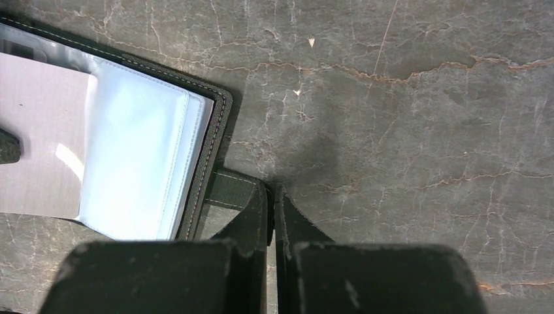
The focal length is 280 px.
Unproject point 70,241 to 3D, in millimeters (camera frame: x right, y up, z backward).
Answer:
(-126, -51, -171)

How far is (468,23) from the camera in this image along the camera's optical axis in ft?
0.416

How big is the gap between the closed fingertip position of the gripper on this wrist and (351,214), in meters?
0.047

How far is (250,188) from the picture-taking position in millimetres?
153

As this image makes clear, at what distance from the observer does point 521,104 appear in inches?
5.36

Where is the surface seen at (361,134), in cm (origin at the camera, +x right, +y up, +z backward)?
(4.4, 1.2, -14.4)

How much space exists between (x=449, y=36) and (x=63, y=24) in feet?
0.598

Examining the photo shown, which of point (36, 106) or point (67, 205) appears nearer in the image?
point (36, 106)

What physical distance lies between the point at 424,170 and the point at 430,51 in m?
0.059

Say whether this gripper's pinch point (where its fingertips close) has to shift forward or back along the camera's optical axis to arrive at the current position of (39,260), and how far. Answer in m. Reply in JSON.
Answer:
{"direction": "forward", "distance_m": 0.027}

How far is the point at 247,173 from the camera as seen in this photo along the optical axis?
6.01 inches

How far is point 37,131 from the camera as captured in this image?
14.0 cm

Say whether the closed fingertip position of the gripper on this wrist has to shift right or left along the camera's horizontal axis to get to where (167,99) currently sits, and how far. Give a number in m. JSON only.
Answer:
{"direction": "left", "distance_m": 0.050}

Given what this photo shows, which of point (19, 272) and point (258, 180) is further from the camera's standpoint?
point (19, 272)

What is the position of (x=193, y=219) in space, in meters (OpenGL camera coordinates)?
(-0.045, -0.034, -0.156)

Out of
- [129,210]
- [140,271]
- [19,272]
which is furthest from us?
[19,272]

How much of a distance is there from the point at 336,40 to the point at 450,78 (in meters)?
0.058

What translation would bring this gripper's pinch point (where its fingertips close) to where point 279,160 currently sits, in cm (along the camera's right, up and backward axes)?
(0.4, 1.5, 0.0)

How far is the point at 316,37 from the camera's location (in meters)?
0.131

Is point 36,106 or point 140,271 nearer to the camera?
point 140,271

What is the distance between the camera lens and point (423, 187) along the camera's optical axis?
0.151 meters

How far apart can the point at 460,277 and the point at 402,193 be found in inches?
5.11

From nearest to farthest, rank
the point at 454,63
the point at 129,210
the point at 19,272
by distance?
the point at 454,63 < the point at 129,210 < the point at 19,272

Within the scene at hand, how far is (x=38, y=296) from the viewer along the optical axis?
18.5cm

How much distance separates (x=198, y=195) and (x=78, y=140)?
6.8 centimetres

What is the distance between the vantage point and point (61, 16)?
0.437 feet

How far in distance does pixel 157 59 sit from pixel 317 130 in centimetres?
8.6
